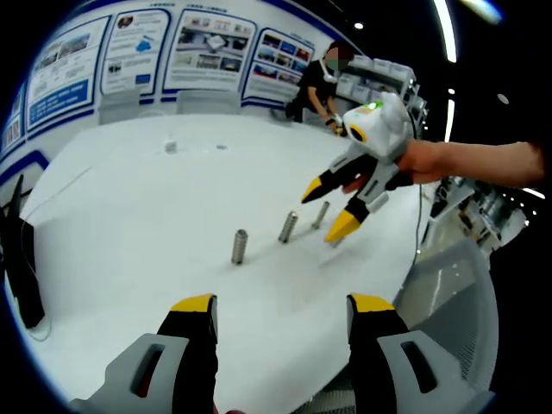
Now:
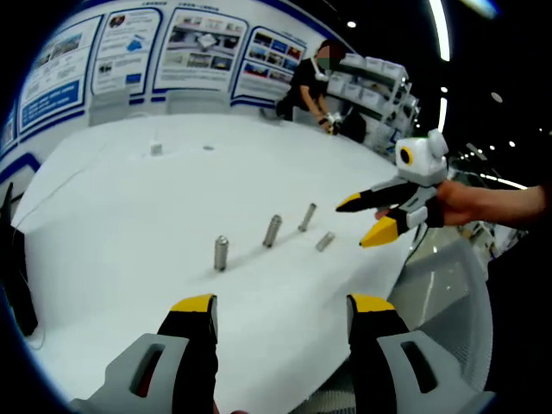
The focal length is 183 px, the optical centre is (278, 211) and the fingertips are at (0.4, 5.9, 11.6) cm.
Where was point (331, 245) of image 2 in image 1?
[344, 241]
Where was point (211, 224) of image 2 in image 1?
[226, 220]
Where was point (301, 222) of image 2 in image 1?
[315, 219]
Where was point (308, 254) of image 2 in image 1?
[322, 250]
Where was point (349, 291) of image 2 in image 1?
[358, 288]
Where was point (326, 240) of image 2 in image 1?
[339, 236]
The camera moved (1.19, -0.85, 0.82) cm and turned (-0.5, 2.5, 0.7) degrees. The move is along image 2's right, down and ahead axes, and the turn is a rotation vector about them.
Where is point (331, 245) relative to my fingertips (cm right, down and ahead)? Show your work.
In image 1: (344, 241)
Lens distortion: small
Without the rotation = (344, 241) rotated by (0.5, -2.5, -0.7) degrees = (335, 238)
Disparity in y = 238 − 245 = -7 px, too small to triangulate
Depth by eye ≈ 32.7 cm
Right of the camera ≈ 9.7 cm
Down from the camera ≈ 6.3 cm
From the fingertips = (right, down, depth) − fingertips = (9.7, 6.3, 32.7) − (0.4, 5.9, 11.6) = (9.3, 0.4, 21.1) cm
Would the fingertips close on that exact spot? no
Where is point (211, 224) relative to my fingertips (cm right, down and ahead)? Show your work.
In image 1: (226, 220)
Lens distortion: small
Without the rotation = (226, 220) rotated by (0.5, -2.5, -0.7) degrees = (217, 219)
Disparity in x = 217 − 211 = 6 px, too small to triangulate
Depth by eye ≈ 28.5 cm
Right of the camera ≈ -11.0 cm
Down from the camera ≈ 2.1 cm
From the fingertips = (right, down, depth) − fingertips = (-11.0, 2.1, 28.5) − (0.4, 5.9, 11.6) = (-11.4, -3.8, 16.9) cm
Would the fingertips close on that exact spot? no
